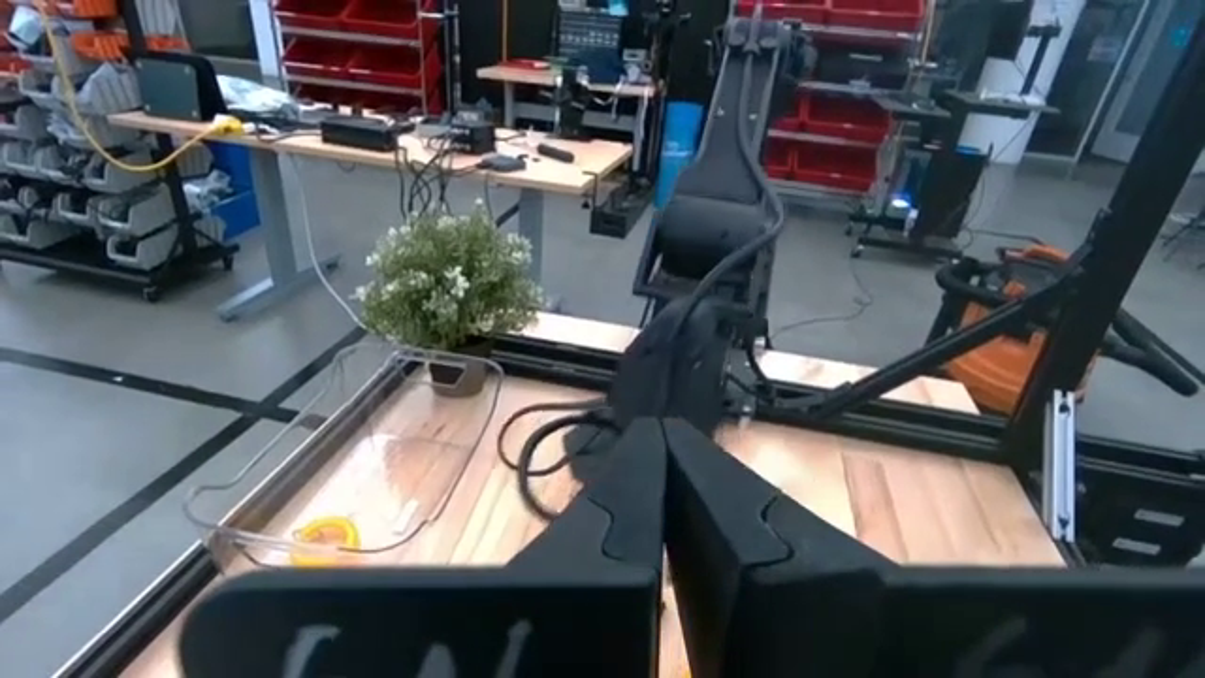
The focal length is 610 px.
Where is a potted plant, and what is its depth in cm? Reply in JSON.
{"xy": [449, 294], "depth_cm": 62.1}
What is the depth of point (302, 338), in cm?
245.0
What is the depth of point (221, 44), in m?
4.872
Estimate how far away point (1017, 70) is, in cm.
334.4
